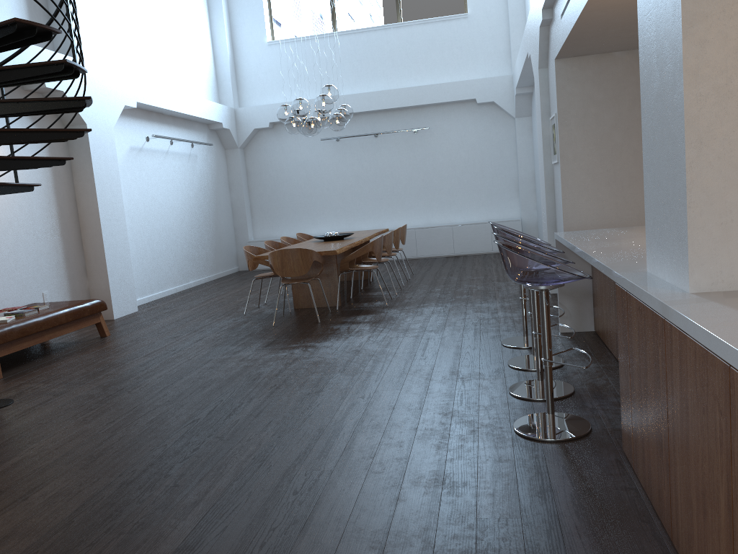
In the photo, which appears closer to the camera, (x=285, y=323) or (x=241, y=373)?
(x=241, y=373)

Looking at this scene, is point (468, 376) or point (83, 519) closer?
point (83, 519)

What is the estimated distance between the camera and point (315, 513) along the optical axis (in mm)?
2691

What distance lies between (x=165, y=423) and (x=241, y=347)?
6.72 ft

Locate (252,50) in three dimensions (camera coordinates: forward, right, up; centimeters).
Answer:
(1320, -240, 468)

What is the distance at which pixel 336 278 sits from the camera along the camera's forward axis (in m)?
7.86

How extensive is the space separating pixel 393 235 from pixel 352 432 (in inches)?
223

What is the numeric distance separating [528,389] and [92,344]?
16.1 ft

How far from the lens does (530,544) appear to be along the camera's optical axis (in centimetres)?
232

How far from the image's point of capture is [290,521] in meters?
2.65

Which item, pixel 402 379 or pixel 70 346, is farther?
pixel 70 346

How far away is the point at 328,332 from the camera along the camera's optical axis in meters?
6.36

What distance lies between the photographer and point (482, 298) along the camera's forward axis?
755cm

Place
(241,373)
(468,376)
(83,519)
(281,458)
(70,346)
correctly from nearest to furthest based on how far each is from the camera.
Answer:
(83,519)
(281,458)
(468,376)
(241,373)
(70,346)

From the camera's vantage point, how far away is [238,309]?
8.34 metres

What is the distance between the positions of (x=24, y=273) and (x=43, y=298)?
0.42 meters

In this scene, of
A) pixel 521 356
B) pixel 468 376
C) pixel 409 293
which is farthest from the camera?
pixel 409 293

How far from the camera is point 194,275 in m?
11.5

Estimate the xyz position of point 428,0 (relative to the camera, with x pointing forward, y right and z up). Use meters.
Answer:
(12.80, 1.19, 5.53)

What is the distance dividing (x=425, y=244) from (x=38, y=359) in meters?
7.84

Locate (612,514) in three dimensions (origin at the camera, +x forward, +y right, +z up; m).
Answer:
(2.47, 0.94, -0.92)

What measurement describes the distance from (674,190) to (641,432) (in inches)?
38.5

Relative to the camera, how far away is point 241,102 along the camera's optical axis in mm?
13397
